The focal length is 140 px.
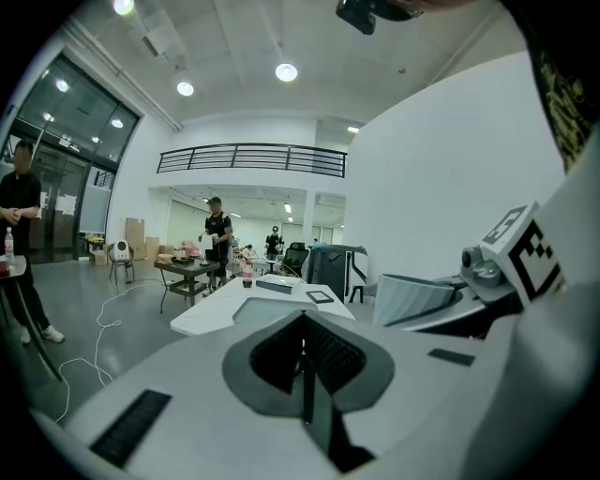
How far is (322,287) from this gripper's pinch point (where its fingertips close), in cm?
94.2

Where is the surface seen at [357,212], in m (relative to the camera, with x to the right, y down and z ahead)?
(1.120, -0.550, 2.603)

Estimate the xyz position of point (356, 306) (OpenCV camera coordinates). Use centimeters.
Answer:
(65.5, 76.0, 148.2)

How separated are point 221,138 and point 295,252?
4221mm

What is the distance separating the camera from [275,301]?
665 mm

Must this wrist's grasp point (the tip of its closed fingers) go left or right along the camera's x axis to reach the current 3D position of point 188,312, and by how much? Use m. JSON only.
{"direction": "left", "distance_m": 0.440}

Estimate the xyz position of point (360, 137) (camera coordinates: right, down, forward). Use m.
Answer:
(1.334, -2.286, 2.569)

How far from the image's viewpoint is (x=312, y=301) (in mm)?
738

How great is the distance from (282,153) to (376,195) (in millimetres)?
2774

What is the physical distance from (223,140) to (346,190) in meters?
3.959

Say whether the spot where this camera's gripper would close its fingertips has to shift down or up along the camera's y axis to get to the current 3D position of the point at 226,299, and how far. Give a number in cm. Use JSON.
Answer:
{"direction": "down", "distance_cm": 23.7}

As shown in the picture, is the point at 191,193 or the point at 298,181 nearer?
the point at 298,181

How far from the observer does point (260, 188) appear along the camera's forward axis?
11.348 ft

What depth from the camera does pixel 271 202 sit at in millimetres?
4643

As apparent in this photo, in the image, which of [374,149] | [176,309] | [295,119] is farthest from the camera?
[295,119]

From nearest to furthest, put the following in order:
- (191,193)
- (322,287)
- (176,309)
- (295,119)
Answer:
(322,287) < (176,309) < (295,119) < (191,193)

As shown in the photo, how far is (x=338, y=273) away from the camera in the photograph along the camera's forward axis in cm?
165.6

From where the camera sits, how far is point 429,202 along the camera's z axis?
3.218 ft

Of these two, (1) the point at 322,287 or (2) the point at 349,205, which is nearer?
(1) the point at 322,287

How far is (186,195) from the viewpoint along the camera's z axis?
14.668 feet

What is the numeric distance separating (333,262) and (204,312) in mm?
1431

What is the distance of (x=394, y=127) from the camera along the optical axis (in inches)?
54.95

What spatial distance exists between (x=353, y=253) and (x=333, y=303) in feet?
3.504

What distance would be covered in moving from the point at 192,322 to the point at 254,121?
17.180 ft

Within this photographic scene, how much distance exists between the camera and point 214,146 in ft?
11.125

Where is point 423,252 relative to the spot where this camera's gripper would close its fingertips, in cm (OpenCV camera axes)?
(110.4, 5.6, 92.4)
